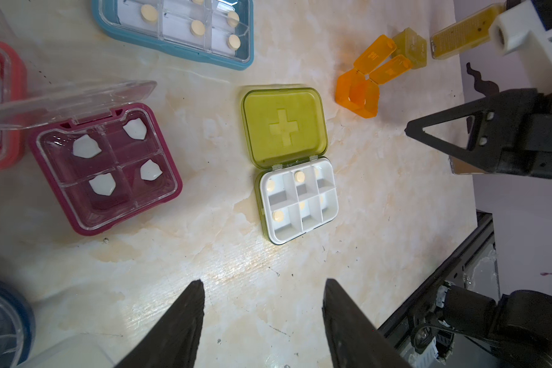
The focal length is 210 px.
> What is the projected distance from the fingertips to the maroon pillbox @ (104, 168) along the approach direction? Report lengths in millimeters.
Ignoring sideways offset, the maroon pillbox @ (104, 168) is ahead of the fingertips along the gripper's axis by 63 millimeters.
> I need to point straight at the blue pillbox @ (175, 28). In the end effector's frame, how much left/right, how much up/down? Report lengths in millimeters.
The sideways and vertical offset from the gripper's axis to the blue pillbox @ (175, 28) is 67 millimeters to the left and 114 millimeters up.
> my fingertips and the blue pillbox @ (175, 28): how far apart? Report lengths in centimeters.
The distance separating the blue pillbox @ (175, 28) from the fingertips is 18.7 centimeters.
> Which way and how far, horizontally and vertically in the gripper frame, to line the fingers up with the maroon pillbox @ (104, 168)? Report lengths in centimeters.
Aligning the claw with the maroon pillbox @ (104, 168) in the end effector's frame takes 10.4 centimeters to the left and 3.2 centimeters up.
